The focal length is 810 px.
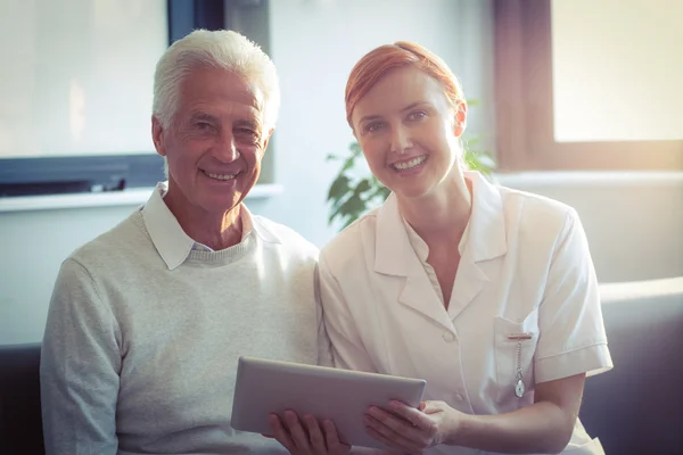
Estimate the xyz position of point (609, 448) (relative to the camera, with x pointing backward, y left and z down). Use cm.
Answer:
(-206, -68, 56)

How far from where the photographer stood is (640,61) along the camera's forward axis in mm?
3160

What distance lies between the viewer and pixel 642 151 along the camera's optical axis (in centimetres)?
312

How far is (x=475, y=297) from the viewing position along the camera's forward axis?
1.69 m

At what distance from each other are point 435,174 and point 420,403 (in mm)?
484

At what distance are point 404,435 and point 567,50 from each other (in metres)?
2.42

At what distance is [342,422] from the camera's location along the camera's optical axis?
147 centimetres

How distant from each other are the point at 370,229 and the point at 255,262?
0.29 meters

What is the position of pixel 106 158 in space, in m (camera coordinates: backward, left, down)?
(-3.08, 0.89, -0.26)

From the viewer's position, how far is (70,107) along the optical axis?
3.01m

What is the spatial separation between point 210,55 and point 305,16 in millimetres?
1779

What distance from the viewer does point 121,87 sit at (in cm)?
311

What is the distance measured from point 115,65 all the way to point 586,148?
1900 millimetres

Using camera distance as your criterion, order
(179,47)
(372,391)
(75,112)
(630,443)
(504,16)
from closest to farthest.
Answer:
(372,391), (179,47), (630,443), (75,112), (504,16)

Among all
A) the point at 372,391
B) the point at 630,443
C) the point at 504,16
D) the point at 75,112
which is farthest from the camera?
the point at 504,16

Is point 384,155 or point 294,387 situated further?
point 384,155

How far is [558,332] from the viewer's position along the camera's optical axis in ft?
5.43

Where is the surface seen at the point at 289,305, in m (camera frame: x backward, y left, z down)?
(-1.74, 0.11, 0.17)

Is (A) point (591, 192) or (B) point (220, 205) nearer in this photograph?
(B) point (220, 205)

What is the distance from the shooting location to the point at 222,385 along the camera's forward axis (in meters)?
1.61

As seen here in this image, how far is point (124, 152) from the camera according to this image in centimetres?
313

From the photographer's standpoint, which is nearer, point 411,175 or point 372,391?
point 372,391

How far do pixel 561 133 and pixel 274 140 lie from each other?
4.03 ft
